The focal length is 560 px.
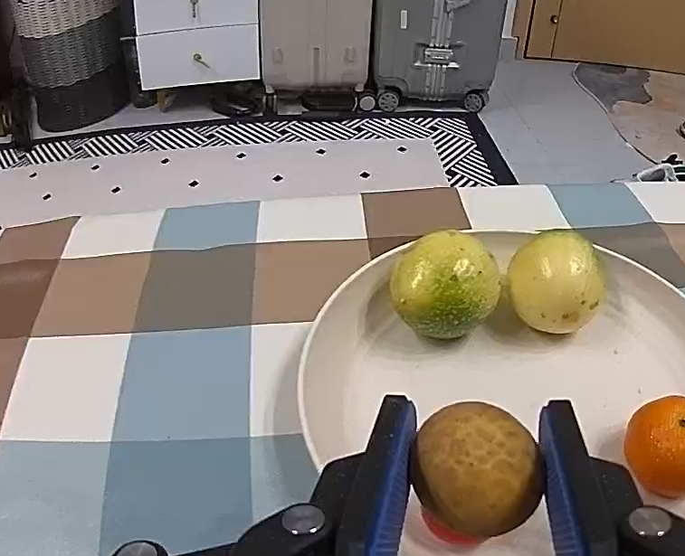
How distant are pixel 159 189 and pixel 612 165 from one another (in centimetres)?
147.5

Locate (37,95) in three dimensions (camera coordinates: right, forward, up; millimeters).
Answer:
(-1293, 1954, 712)

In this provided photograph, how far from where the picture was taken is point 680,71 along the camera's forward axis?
263.1cm

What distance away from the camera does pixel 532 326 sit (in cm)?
32.6

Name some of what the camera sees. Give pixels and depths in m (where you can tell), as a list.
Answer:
- small red fruit (451, 534)
- white plate (347, 373): 0.315 m
- tangerine (675, 446): 0.225 m
- checked cloth (67, 391): 0.320 m
- round brownish fruit (479, 468): 0.110 m

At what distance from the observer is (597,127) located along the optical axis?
1958mm

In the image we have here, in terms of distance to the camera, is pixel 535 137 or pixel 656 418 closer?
pixel 656 418

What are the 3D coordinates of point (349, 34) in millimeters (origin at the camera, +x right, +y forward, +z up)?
(-5, 1789, 828)

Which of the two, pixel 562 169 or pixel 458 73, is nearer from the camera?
pixel 562 169

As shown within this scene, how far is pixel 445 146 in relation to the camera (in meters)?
1.73

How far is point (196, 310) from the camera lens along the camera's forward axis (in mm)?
371

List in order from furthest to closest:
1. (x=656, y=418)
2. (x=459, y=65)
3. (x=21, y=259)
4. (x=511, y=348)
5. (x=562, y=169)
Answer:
(x=459, y=65) → (x=562, y=169) → (x=21, y=259) → (x=511, y=348) → (x=656, y=418)

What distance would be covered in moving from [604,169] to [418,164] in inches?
26.10

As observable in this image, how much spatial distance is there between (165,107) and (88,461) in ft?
6.50

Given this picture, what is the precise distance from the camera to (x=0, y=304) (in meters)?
0.38

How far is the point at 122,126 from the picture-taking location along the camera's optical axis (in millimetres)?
1932

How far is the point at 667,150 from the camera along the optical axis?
183.9 cm

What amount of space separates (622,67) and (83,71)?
2656mm
